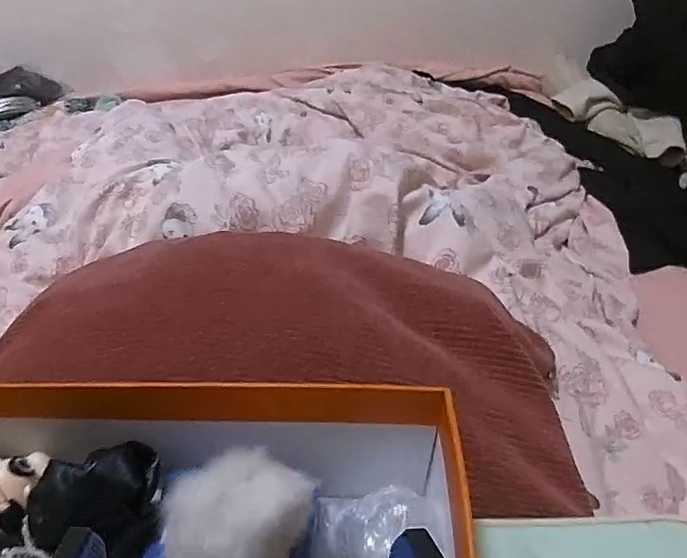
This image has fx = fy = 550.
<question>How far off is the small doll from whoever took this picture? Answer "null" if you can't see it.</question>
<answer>178 mm</answer>
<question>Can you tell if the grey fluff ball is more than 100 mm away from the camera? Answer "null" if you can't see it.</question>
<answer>yes</answer>
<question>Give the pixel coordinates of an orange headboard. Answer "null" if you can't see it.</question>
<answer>null</answer>
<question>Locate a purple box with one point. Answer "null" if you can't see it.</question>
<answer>null</answer>
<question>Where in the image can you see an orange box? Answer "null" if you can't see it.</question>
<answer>(x=176, y=401)</answer>
